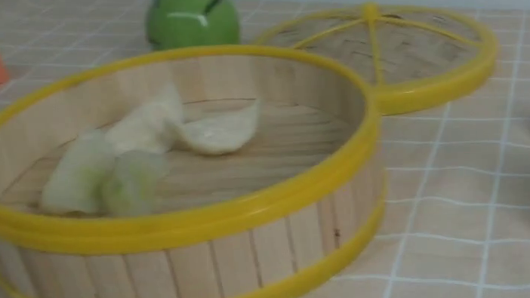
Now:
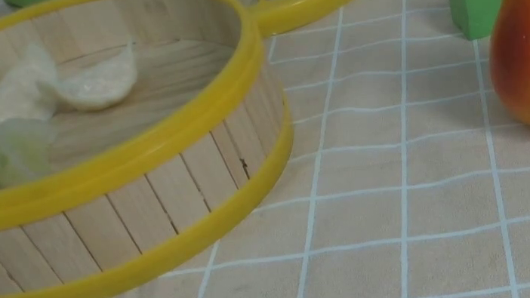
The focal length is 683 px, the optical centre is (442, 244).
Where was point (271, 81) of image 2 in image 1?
[375, 160]
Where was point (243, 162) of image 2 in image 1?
[336, 232]
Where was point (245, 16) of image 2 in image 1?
[370, 99]
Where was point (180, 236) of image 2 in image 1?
[262, 290]
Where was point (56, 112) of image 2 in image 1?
[171, 148]
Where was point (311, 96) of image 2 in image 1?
[405, 180]
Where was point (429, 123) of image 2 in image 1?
[515, 227]
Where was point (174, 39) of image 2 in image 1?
[292, 104]
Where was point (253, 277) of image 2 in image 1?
out of view
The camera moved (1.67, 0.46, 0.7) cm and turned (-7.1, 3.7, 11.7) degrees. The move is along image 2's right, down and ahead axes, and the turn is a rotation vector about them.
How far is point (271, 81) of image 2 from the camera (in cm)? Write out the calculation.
Match in image 1: (375, 160)
Lens distortion: small
Corrected for the turn = (375, 160) rotated by (7.1, -3.7, -11.7) degrees = (303, 92)
Shift in x = 303 - 271 = 32 px
Pixels from centre = 303 - 442 = -139 px
Depth = (focal length · move right - pixels from centre · move ahead) / shift = (683 · 1.67 - (-139) · 0.7) / 32 = (1140.61 - (-97.3)) / 32 = 1237.91 / 32 = 38.7 cm
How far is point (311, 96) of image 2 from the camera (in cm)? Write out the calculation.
Match in image 1: (405, 180)
Lens distortion: small
Corrected for the turn = (405, 180) rotated by (7.1, -3.7, -11.7) degrees = (338, 107)
Shift in x = 338 - 311 = 27 px
Pixels from centre = 338 - 442 = -104 px
Depth = (focal length · move right - pixels from centre · move ahead) / shift = (683 · 1.67 - (-104) · 0.7) / 27 = (1140.61 - (-72.8)) / 27 = 1213.41 / 27 = 44.9 cm
